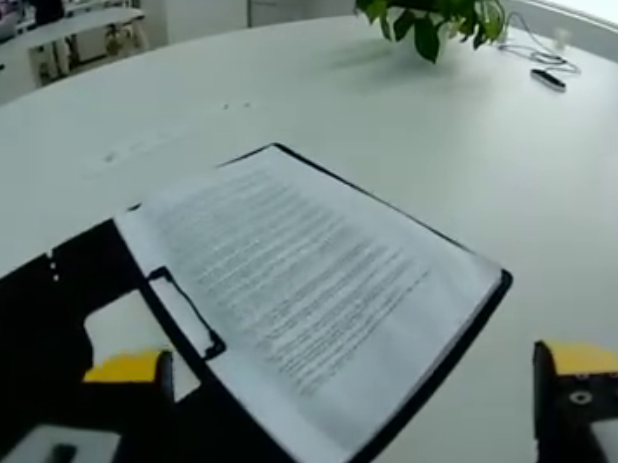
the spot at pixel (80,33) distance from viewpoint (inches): 138.1
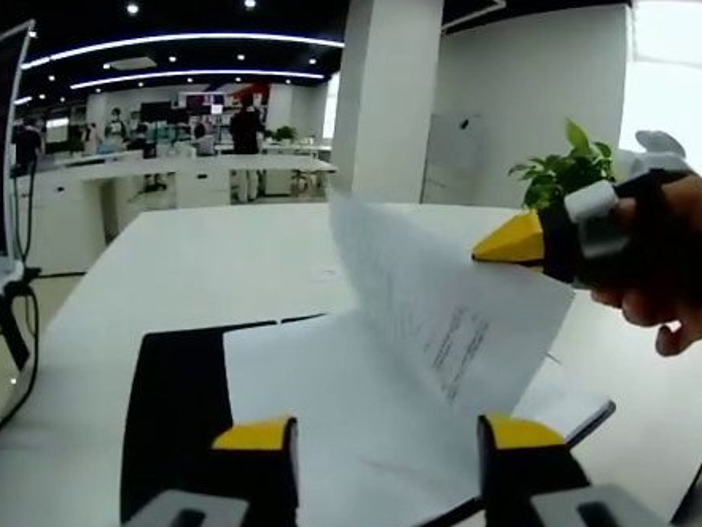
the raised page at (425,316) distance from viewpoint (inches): 9.8
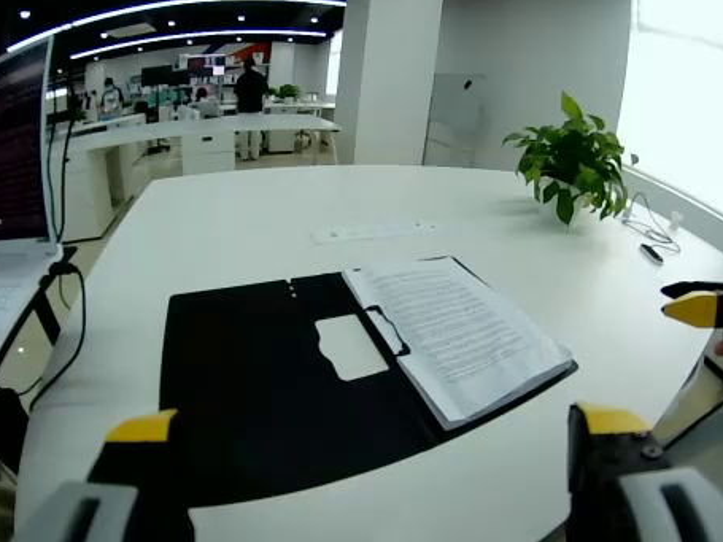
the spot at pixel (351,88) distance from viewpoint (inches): 106.3
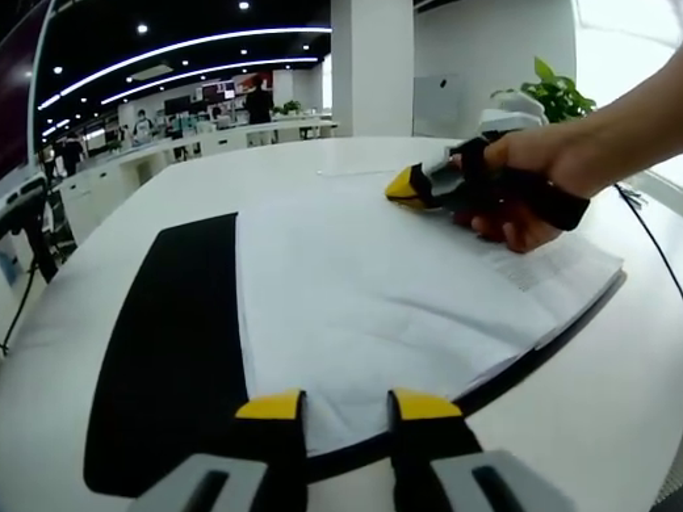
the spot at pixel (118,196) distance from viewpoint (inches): 68.0
